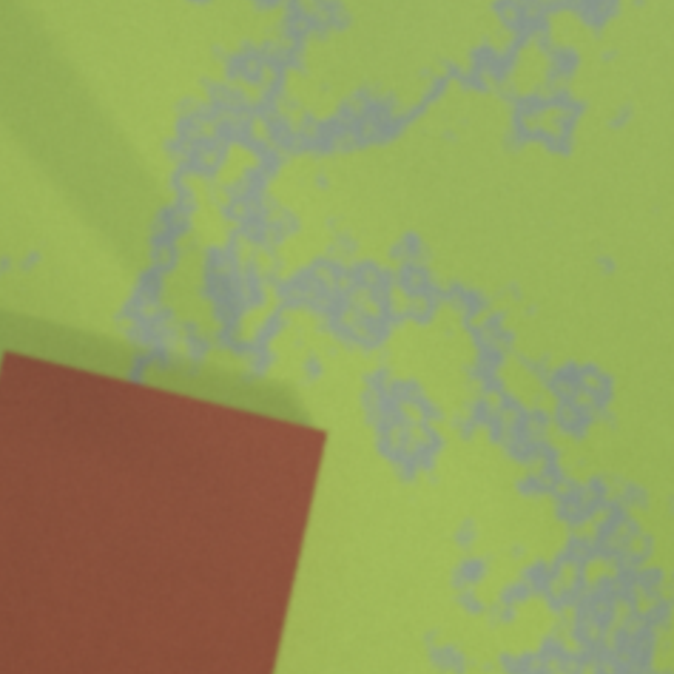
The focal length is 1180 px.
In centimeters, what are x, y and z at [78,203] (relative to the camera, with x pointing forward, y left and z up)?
(17.6, 3.9, 2.0)

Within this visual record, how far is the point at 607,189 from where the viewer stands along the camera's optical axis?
0.196 meters

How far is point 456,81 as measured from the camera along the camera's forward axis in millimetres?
194

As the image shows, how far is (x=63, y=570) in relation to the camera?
0.524 ft

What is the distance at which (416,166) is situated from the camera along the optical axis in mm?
189

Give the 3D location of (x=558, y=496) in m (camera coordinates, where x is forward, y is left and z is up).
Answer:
(0.184, -0.034, -0.024)

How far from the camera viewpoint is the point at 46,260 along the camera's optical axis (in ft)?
0.570

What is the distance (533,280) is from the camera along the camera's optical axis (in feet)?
0.623

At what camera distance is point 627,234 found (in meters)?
0.195

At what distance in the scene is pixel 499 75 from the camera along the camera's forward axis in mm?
195
